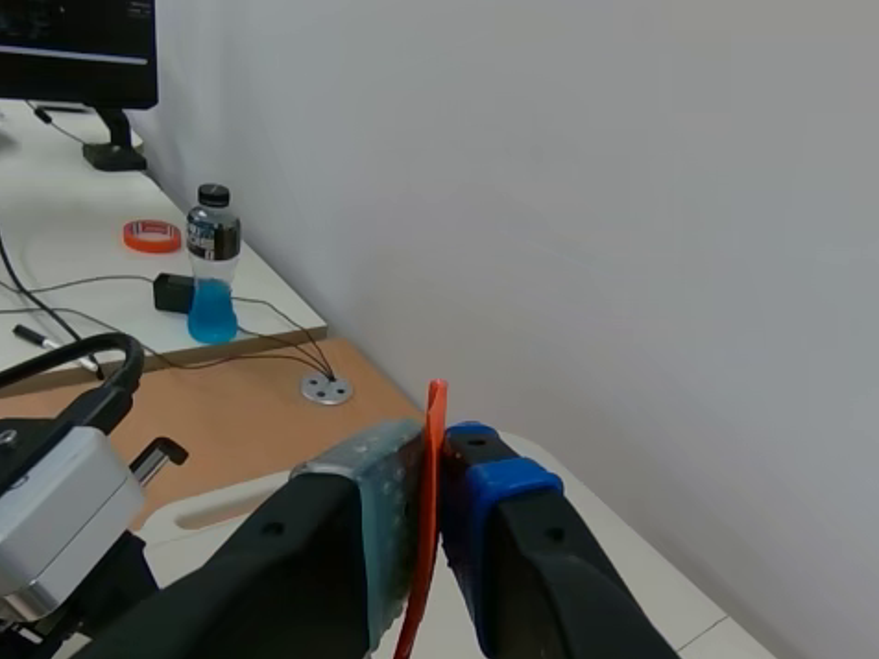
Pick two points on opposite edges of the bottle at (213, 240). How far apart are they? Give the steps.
True span ≈ 22.2 cm
Endpoints: (213, 185), (213, 342)
Span in the image = 342 − 185 = 157 px
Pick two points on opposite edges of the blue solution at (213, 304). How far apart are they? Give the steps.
True span ≈ 8.9 cm
Endpoints: (213, 279), (213, 342)
Span in the image = 342 − 279 = 63 px
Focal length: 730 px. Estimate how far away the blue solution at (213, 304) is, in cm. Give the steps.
Depth = focal length × true span / span in the image = 730 × 8.9 / 63 = 103.1 cm
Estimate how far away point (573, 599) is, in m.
0.08
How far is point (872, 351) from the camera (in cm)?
57.1
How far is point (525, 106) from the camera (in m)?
0.76
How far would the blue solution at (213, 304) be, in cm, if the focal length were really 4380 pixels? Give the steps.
Depth = focal length × true span / span in the image = 4380 × 8.9 / 63 = 618.8 cm
